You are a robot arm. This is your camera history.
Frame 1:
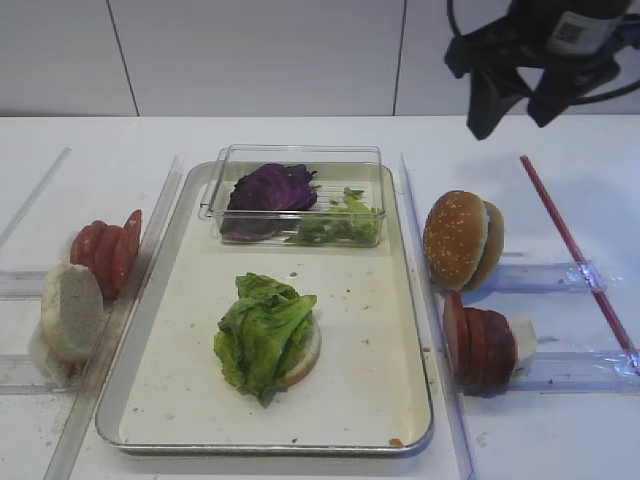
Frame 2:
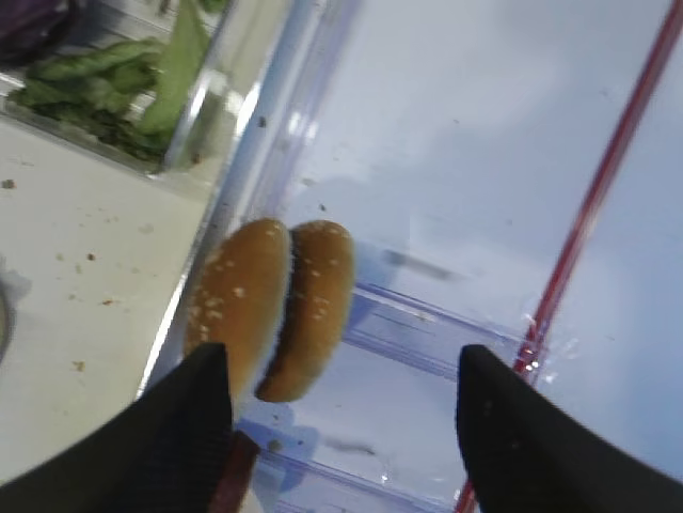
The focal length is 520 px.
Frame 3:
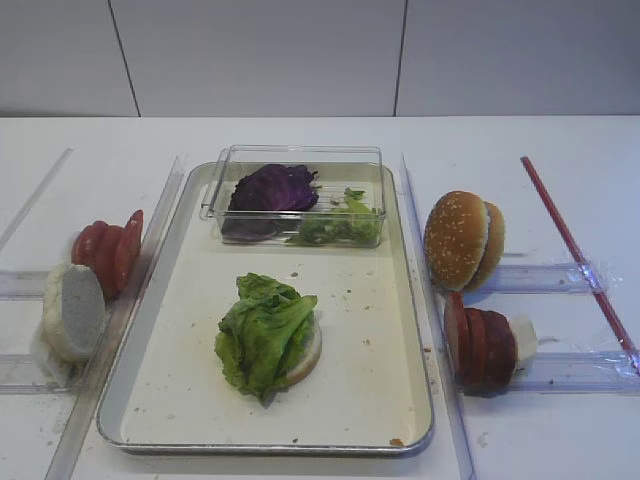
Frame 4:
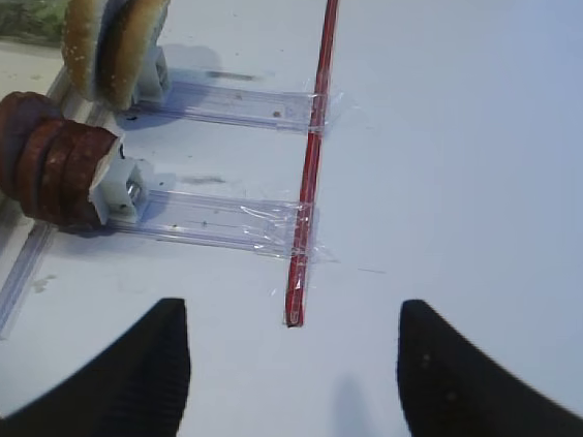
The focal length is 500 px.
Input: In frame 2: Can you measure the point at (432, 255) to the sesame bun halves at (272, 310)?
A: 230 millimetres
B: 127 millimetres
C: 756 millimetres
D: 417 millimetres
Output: B
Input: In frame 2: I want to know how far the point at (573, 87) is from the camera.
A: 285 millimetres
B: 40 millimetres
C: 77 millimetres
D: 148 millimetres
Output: A
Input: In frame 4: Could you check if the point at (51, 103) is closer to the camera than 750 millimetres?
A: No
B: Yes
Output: B
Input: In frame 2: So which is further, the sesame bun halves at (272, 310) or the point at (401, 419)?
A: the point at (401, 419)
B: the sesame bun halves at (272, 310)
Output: A
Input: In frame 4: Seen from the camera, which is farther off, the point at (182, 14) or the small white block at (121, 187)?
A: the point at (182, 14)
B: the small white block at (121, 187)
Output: A
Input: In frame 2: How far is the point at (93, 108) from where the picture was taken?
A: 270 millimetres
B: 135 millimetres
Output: A
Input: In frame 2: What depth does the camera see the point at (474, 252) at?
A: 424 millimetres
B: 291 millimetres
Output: B
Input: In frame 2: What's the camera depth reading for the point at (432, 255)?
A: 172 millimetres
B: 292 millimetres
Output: B
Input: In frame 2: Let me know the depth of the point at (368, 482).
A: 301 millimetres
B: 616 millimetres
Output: A
